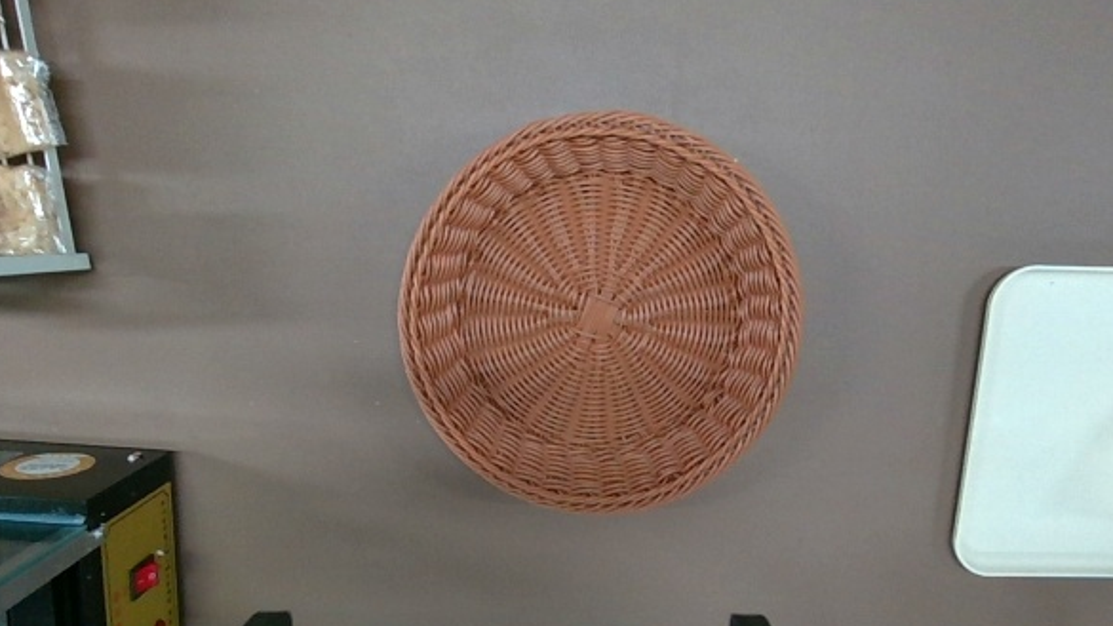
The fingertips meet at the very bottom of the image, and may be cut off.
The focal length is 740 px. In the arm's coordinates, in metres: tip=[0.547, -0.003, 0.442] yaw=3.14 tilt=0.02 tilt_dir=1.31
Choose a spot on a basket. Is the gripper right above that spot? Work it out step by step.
Basket: pixel (602, 313)
Spot straight below the gripper: (557, 352)
Offset right in the picture ≈ 0.036 m
Offset up in the picture ≈ 0.031 m
Picture right, in the arm's axes = (cos(yaw), sin(yaw)) = (cos(3.14), sin(3.14)) = (-1.000, 0.002)
Picture up, in the arm's axes = (-sin(yaw), cos(yaw)) = (-0.002, -1.000)
Move = offset right × picture right + offset up × picture up = 0.036 × (-1.000, 0.002) + 0.031 × (-0.002, -1.000) = (-0.036, -0.031) m
Target = tip + move = (0.547, -0.003) + (-0.036, -0.031) = (0.511, -0.034) m
Distance to move = √((-0.036)² + (-0.031)²) = 0.048 m
Lined up (within 0.02 m)? 0.048 ≥ 0.02, so no
